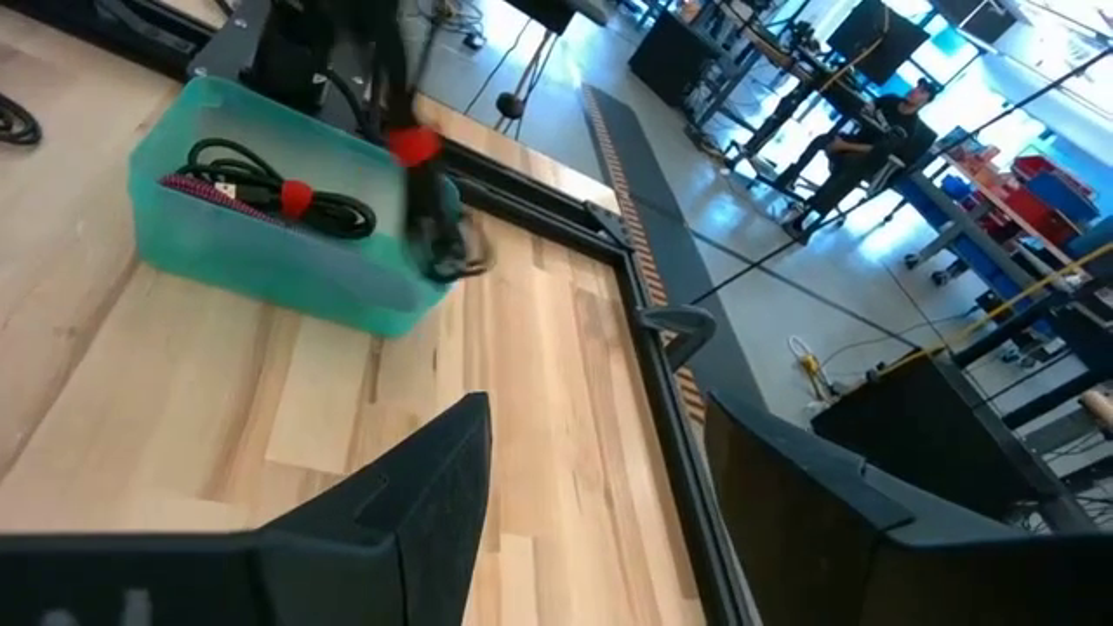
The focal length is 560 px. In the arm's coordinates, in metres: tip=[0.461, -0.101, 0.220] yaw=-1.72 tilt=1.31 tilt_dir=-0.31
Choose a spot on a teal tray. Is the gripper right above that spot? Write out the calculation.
Teal tray: pixel (353, 284)
Where the gripper would land: below the picture
Gap right in the picture ≈ -0.054 m
Gap up in the picture ≈ 0.213 m
Picture right, in the arm's axes = (cos(yaw), sin(yaw)) = (cos(-1.72), sin(-1.72)) = (-0.149, -0.989)
Picture up, in the arm's axes = (-sin(yaw), cos(yaw)) = (0.989, -0.149)
Move = gap right × picture right + gap up × picture up = -0.054 × (-0.149, -0.989) + 0.213 × (0.989, -0.149) = (0.219, 0.022) m
Target = tip + move = (0.461, -0.101) + (0.219, 0.022) = (0.680, -0.079) m
Distance to move = √(0.219² + 0.022²) = 0.220 m
Lined up (within 0.02 m)? 0.220 ≥ 0.02, so no
